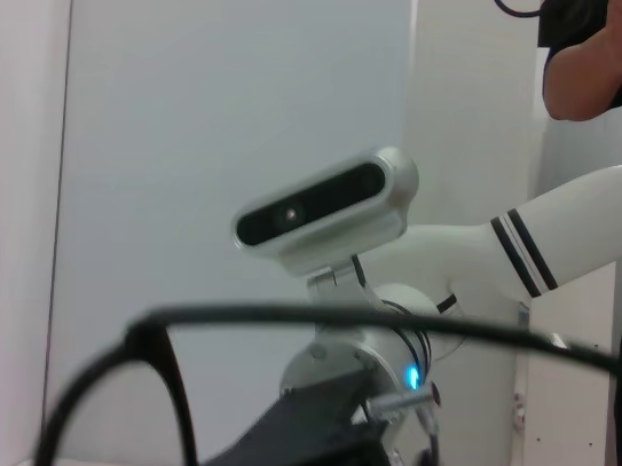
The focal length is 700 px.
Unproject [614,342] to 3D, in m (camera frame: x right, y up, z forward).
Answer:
(0.796, -0.289, 1.880)

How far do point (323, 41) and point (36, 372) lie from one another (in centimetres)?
48.3

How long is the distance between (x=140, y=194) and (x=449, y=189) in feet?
3.374

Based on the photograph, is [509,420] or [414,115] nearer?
[414,115]

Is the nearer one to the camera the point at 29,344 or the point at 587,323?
the point at 29,344

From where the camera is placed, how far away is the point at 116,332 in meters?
0.787

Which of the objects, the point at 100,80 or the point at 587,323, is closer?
the point at 100,80

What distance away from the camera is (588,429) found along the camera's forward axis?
1916 mm

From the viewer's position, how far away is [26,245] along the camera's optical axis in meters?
0.727

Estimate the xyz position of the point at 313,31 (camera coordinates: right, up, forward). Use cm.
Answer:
(0.2, 21.6, 74.7)

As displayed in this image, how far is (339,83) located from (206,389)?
36.7 cm

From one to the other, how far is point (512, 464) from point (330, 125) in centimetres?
155.6

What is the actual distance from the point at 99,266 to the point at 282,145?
0.817ft

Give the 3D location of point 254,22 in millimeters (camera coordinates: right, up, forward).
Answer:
(-61, 228, 753)

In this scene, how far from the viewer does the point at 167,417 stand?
78.2 cm

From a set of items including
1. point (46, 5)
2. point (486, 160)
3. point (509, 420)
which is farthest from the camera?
point (509, 420)

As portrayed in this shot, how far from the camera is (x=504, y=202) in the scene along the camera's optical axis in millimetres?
1825

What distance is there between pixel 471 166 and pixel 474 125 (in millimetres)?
99

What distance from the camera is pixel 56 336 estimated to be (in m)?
0.795

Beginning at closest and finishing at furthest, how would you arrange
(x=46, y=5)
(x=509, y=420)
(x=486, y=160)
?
(x=46, y=5), (x=486, y=160), (x=509, y=420)

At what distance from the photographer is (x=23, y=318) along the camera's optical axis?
0.737 m

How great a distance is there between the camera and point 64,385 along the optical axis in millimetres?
795

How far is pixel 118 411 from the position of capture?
2.588ft
